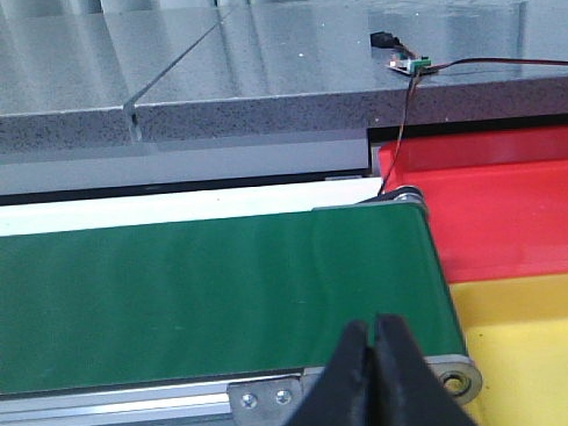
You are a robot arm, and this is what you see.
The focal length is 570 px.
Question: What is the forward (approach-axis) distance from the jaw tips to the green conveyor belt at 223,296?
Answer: That'd be 0.175 metres.

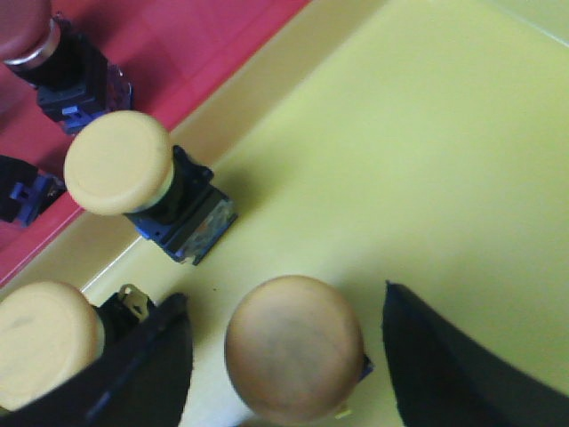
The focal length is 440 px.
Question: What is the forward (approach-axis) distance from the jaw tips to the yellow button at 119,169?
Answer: That'd be 0.042 metres.

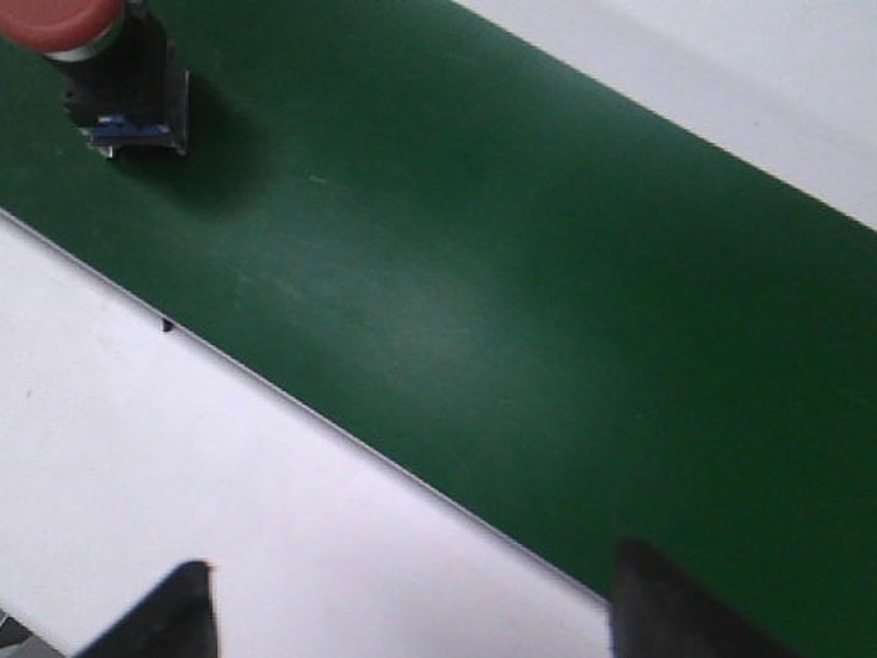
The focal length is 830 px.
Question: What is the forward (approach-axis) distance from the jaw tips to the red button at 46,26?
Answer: That'd be 0.149 metres.

